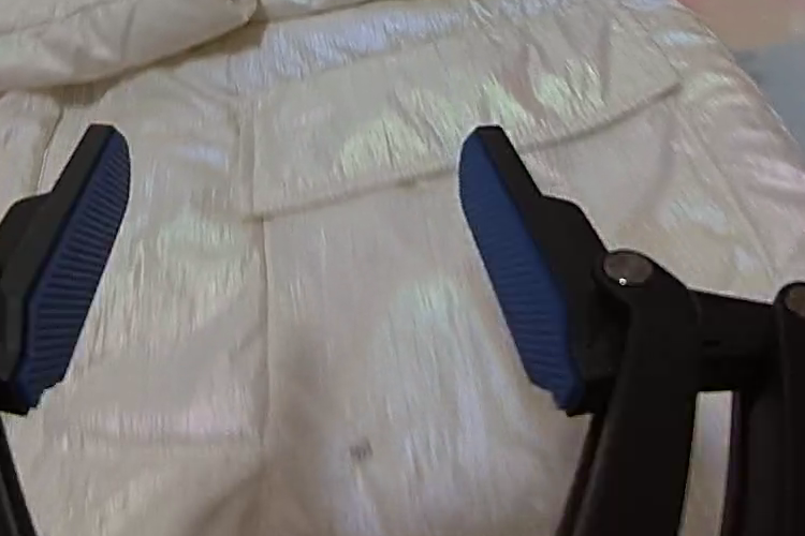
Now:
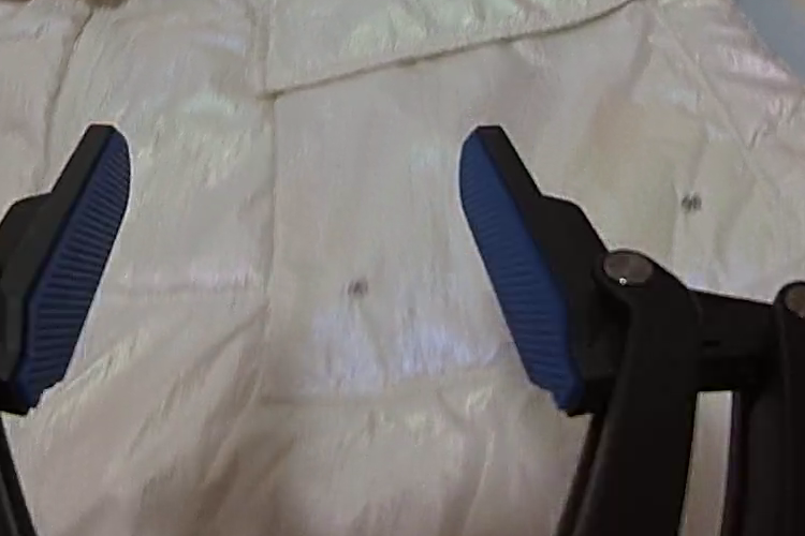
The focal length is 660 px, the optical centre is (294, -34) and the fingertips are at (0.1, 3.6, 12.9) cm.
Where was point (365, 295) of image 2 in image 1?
[367, 459]
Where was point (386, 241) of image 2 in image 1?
[389, 397]
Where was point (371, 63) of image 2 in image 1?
[368, 183]
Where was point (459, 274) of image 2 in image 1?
[469, 434]
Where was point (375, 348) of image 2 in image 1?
[379, 514]
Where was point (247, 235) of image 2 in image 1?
[240, 383]
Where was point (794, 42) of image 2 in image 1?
out of view
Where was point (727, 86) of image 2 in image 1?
[756, 202]
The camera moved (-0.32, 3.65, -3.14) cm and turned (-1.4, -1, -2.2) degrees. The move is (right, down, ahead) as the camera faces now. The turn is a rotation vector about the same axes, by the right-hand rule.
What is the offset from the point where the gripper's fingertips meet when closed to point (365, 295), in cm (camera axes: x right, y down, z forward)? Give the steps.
Match in image 1: (367, 459)
Lens distortion: too large to triangulate
Depth ≈ 18.9 cm
Right of the camera ≈ 2.2 cm
Down from the camera ≈ 10.4 cm
Offset = (right, down, depth) - fingertips = (2.2, 10.4, 18.9) - (0.1, 3.6, 12.9) = (2.1, 6.8, 6.0) cm
Would closing now pinch that exact spot? no
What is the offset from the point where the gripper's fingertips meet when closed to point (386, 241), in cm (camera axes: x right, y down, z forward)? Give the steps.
Match in image 1: (389, 397)
Lens distortion: too large to triangulate
Depth ≈ 20.3 cm
Right of the camera ≈ 3.0 cm
Down from the camera ≈ 9.1 cm
Offset = (right, down, depth) - fingertips = (3.0, 9.1, 20.3) - (0.1, 3.6, 12.9) = (2.9, 5.5, 7.4) cm
Would closing now pinch that exact spot? no
